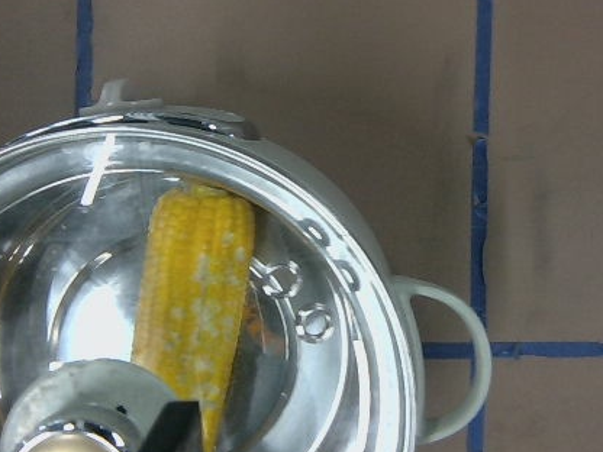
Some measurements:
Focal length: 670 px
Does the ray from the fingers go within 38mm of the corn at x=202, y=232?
no
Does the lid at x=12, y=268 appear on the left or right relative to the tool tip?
left
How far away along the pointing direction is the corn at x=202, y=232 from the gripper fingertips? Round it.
16cm
